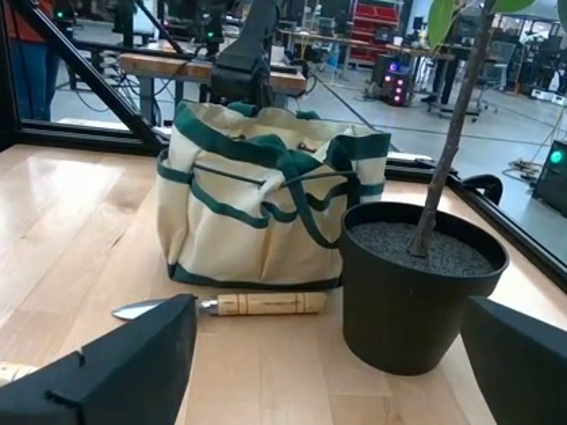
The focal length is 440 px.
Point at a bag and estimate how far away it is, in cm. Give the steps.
Position in the image: (265, 171)
Edge pixels: (155, 187), (345, 208)
Size in pixels = √((345 - 155)² + (208 - 187)²) = 191 px
True size ≈ 15.7 cm
Distance from the camera = focal length × true size / size in pixels = 440 × 15.7 / 191 = 36.2 cm
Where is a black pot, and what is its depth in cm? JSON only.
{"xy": [405, 302], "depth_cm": 28.6}
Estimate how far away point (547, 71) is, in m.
4.552
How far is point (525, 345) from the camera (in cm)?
8.2
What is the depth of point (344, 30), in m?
4.564
